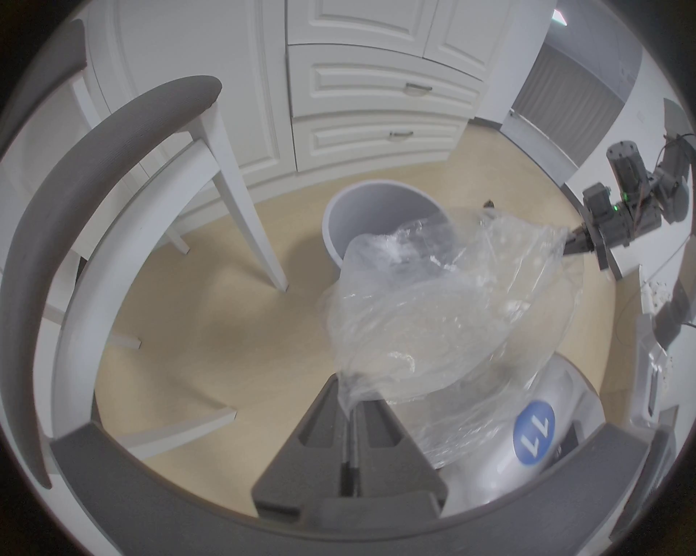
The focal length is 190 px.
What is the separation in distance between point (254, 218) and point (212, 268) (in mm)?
349

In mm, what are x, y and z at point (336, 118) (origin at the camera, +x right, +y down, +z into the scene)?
(-31, -460, 439)

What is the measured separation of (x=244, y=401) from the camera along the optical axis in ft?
1.139

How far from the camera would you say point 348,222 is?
363 mm

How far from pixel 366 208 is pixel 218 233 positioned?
0.482m

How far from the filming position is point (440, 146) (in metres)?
0.706

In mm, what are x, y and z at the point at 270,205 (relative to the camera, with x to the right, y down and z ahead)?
(-261, -249, 587)

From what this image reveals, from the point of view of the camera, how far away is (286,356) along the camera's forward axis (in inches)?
15.84

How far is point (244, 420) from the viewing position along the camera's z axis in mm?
329

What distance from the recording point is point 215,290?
446 mm

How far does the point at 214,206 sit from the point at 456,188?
968mm

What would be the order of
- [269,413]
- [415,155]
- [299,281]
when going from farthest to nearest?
[415,155]
[299,281]
[269,413]

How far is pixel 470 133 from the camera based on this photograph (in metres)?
1.151

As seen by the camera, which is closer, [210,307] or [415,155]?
[210,307]

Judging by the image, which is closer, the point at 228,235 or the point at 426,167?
the point at 228,235

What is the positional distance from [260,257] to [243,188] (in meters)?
0.143

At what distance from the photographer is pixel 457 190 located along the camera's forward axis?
2.380 ft

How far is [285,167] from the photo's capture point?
512 mm

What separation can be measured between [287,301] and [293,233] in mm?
213

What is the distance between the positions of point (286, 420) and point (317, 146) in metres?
0.735

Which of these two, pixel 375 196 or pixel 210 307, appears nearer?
pixel 375 196

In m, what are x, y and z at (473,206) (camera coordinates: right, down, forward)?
(0.551, -0.316, 0.695)

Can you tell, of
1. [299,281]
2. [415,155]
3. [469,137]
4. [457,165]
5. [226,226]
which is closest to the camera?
[299,281]
